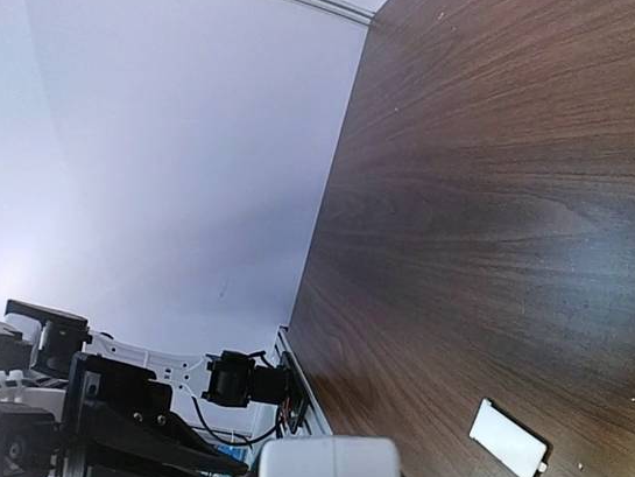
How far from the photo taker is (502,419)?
0.20 meters

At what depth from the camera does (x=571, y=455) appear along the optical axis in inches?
5.76

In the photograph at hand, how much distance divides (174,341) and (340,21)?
31.46 inches

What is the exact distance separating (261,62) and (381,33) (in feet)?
0.86

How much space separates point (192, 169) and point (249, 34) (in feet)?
1.04

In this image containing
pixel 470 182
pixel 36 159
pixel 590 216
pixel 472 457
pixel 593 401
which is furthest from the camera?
pixel 36 159

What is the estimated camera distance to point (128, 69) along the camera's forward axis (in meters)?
0.72

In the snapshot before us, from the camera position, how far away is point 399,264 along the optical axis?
39.5cm

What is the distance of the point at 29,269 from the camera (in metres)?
0.71

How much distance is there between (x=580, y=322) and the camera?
0.558 ft

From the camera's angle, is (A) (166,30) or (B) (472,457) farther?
(A) (166,30)

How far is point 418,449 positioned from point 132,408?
0.691ft

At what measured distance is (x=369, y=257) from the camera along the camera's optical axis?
47.5 centimetres

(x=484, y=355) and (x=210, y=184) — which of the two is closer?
(x=484, y=355)

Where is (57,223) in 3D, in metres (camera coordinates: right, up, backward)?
(-0.556, 0.035, -0.720)

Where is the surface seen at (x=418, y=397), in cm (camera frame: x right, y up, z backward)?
(8.2, -12.8, -29.4)

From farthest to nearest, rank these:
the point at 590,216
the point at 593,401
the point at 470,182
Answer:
the point at 470,182, the point at 590,216, the point at 593,401

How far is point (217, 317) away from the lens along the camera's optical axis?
0.81 meters

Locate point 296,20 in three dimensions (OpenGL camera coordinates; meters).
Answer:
(-0.046, 0.483, -0.785)

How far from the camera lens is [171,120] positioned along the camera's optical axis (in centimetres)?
75.2

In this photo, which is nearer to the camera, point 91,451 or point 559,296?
point 91,451

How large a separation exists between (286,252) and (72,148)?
515 millimetres

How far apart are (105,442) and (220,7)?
85.1cm
